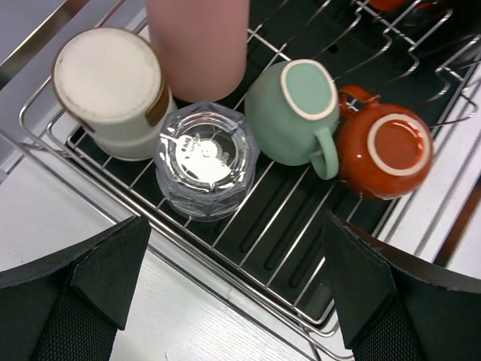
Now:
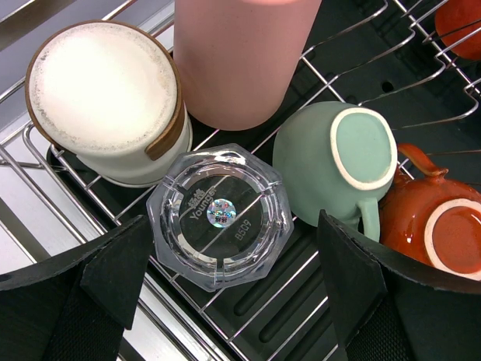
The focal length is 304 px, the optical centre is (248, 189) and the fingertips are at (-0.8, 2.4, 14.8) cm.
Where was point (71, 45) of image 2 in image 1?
[77, 49]
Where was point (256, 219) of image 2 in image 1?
[232, 150]
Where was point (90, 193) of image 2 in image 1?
[105, 172]
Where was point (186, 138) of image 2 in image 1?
[173, 110]
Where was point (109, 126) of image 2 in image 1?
[116, 100]
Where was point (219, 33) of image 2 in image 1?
[182, 22]
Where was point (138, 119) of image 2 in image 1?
[136, 91]
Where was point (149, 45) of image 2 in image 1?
[134, 39]
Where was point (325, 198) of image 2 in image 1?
[288, 135]
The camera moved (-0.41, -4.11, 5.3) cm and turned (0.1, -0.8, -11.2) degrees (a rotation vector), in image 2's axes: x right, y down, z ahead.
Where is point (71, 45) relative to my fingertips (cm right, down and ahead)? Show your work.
Match in image 1: (77, 49)
Lens distortion: small
Corrected for the turn = (77, 49) rotated by (-0.1, 0.8, 11.2) degrees = (113, 21)
Shift in x = 113 - 71 = 42 px
Pixels from centre = 113 - 248 = -135 px
Depth = (focal length × move right - pixels from centre × move ahead) / shift = (304 × (-0.41) - (-135) × 5.3) / 42 = (-124.64 - (-715.5)) / 42 = 590.86 / 42 = 14.1 cm
Right of the camera ≈ -8.3 cm
Down from the camera ≈ -6.8 cm
From the fingertips = (right, down, depth) - fingertips = (-8.3, -6.8, 14.1) - (-0.8, 2.4, 14.8) = (-7.5, -9.2, -0.7) cm
Would closing now pinch that exact spot? no
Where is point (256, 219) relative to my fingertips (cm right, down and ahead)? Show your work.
Match in image 1: (232, 150)
Lens distortion: small
Corrected for the turn = (232, 150) rotated by (-0.1, 0.8, 11.2) degrees = (244, 149)
Shift in y = 149 - 219 = -70 px
Pixels from centre = 149 - 189 = -40 px
Depth = (focal length × move down - pixels from centre × move ahead) / shift = (304 × (-4.11) - (-40) × 5.3) / (-70) = (-1249.44 - (-212)) / (-70) = -1037.44 / (-70) = 14.8 cm
Right of the camera = (x - centre x) × depth / focal length = (256 - 248) × 14.8 / 304 = 0.4 cm
Down from the camera = (y - centre y) × depth / focal length = (219 - 189) × 14.8 / 304 = 1.5 cm
From the fingertips = (right, down, depth) - fingertips = (0.4, 1.5, 14.8) - (-0.8, 2.4, 14.8) = (1.2, -0.9, 0.0) cm
Would closing now pinch that exact spot? maybe
